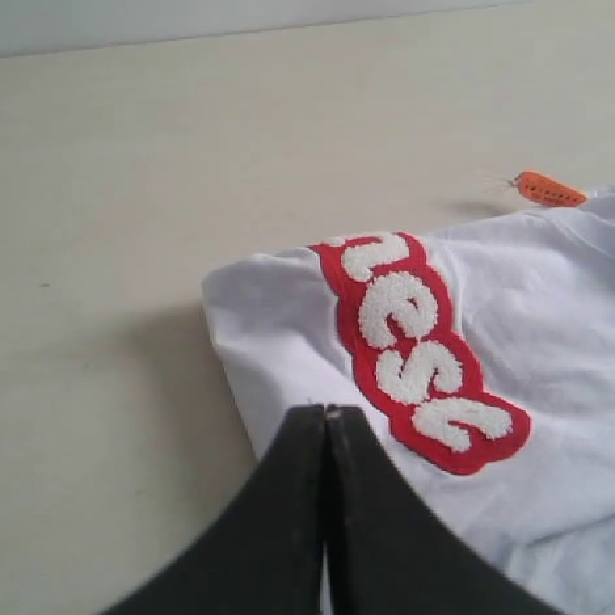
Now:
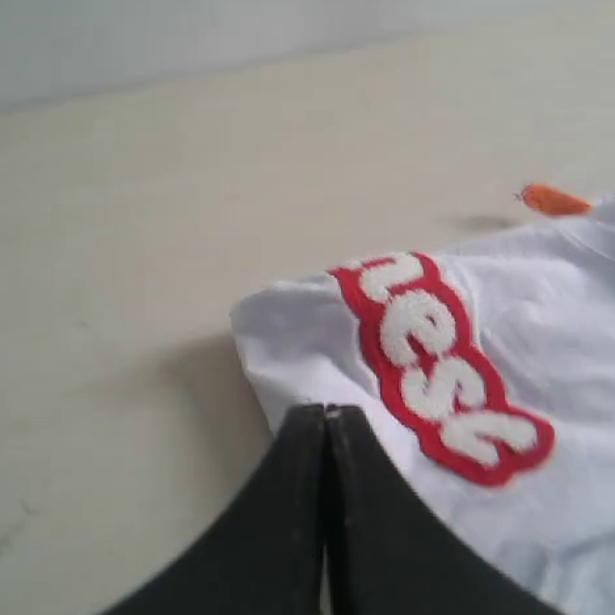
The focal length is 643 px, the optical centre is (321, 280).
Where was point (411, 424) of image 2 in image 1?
[383, 406]
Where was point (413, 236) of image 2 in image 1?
[402, 218]
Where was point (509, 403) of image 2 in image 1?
[486, 391]
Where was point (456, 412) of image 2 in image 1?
[431, 397]
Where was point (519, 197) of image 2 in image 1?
[512, 183]
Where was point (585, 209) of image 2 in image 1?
[579, 200]
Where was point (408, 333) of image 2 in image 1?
[388, 315]
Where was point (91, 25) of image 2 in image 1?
out of view
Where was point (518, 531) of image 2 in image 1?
[486, 522]
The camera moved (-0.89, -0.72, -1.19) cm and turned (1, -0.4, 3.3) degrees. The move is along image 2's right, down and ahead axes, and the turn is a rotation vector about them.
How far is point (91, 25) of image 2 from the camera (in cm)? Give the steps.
Same point in image 1: out of view, so can't triangulate
Depth ≈ 50.0 cm
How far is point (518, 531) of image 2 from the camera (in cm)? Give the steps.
Same point in image 1: (486, 522)
Lens distortion: small
Corrected for the turn = (486, 522) rotated by (-1, 0.4, -3.3) degrees = (506, 525)
Shift in x = 506 - 518 = -12 px
Pixels from centre = 506 - 321 = 185 px
Depth = (focal length · move right - pixels from centre · move ahead) / shift = (643 · (-0.89) - 185 · (-1.19)) / (-12) = (-572.27 - (-220.15)) / (-12) = -352.12 / (-12) = 29.3 cm
